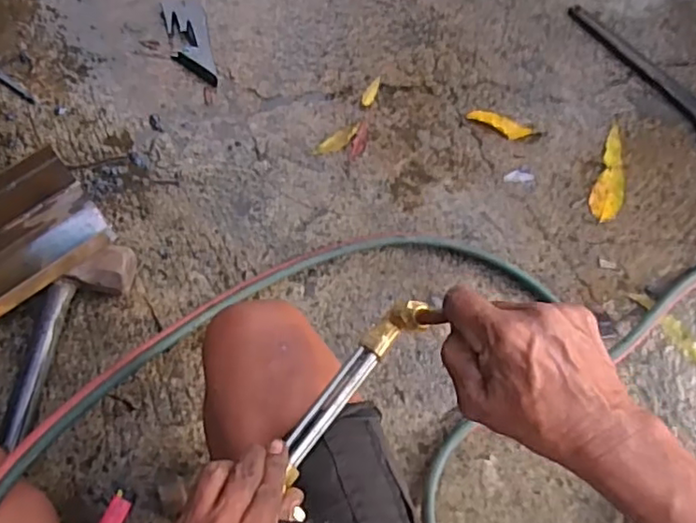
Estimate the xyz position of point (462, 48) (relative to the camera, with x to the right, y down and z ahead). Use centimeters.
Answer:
(18.7, -35.5, 100.6)

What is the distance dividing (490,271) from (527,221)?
10.9cm

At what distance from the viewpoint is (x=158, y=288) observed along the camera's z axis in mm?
767

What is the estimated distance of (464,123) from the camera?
956 mm

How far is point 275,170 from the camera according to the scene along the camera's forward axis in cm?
86.6

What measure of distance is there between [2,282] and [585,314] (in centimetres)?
63.6

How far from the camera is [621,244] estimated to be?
92.9cm

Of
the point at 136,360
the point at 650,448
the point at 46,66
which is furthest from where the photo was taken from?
the point at 46,66

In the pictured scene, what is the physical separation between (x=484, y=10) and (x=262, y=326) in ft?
2.53

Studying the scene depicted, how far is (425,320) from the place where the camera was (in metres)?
0.48

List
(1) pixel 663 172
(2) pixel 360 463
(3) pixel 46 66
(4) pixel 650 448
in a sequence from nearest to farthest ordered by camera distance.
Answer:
(4) pixel 650 448, (2) pixel 360 463, (3) pixel 46 66, (1) pixel 663 172

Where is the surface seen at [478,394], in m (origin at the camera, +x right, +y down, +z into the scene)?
(0.078, 0.080, 0.389)

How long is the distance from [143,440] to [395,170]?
50.8cm

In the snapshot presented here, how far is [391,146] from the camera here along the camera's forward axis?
0.91 meters

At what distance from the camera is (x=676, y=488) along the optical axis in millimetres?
351

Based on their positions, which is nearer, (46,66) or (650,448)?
(650,448)

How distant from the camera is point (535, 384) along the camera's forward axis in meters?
0.37

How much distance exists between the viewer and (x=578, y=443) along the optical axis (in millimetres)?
370

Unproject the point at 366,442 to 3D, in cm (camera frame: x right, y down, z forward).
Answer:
(1.2, 14.4, 50.0)

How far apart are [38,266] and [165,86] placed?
0.35 m

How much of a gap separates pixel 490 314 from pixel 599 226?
2.038 feet

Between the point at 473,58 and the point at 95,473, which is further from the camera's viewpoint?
the point at 473,58

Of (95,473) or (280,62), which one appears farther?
(280,62)
